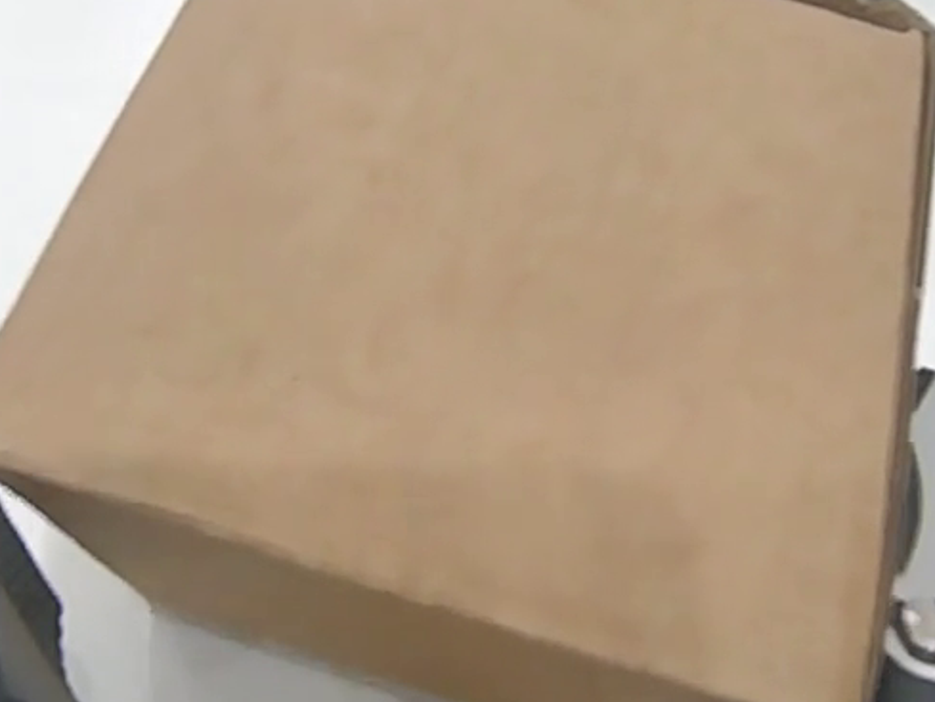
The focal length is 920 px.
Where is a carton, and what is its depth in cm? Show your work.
Pixel: (492, 305)
Edge pixels: (93, 160), (912, 396)
Size in pixels = sqrt((912 - 93)^2 + (396 - 160)^2) = 852 px
Physical size ≈ 8.0 cm
Depth = focal length * physical size / size in pixels = 920 * 8.0 / 852 = 8.6 cm
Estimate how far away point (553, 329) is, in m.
0.08
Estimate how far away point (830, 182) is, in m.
0.09
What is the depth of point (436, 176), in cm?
8.8
